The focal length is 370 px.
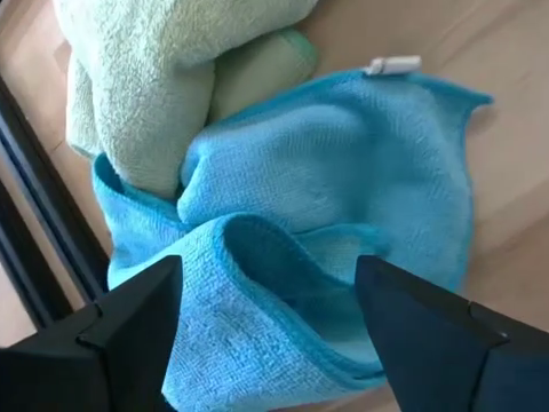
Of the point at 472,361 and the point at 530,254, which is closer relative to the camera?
the point at 472,361

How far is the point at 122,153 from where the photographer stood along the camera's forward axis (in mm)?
175

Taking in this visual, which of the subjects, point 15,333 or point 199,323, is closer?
point 199,323

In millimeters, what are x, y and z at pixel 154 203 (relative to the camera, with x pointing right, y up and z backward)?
(-59, 1, -179)

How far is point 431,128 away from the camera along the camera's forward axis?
6.37 inches

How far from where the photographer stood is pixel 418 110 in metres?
0.161

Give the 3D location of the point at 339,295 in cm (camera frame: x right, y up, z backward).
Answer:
(2.7, -3.9, -16.2)

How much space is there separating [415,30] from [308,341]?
5.90 inches

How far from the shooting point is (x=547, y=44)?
165mm

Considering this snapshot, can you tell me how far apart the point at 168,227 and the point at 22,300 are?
0.601ft

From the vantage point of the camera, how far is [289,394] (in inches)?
4.95

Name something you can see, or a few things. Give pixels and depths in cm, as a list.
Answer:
- light blue towel [332,218]: 17.4 cm
- pale green towel [159,79]: 16.5 cm

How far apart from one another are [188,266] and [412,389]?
0.078 meters

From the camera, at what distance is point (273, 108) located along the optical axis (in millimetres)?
170

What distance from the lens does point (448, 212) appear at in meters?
0.163

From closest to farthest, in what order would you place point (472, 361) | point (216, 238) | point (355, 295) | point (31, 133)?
point (472, 361)
point (216, 238)
point (355, 295)
point (31, 133)

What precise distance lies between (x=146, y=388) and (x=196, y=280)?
0.053 meters

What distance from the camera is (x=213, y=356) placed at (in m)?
0.131
